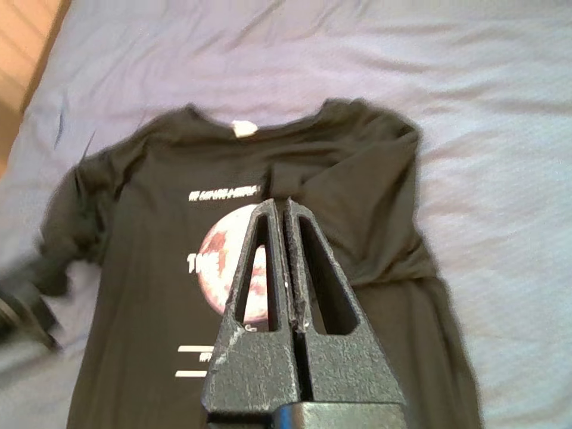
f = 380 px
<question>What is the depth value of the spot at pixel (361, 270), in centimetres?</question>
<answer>Depth: 41.9 cm.</answer>
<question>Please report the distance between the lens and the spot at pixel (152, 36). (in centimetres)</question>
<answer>I'd estimate 61.5 cm.</answer>
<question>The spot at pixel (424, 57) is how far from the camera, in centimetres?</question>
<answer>Around 51.5 cm.</answer>
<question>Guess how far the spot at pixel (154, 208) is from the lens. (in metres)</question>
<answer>Roughly 0.489 m from the viewpoint.</answer>
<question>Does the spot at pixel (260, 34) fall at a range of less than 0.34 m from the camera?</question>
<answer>No</answer>
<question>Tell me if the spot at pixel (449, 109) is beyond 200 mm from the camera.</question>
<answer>Yes</answer>
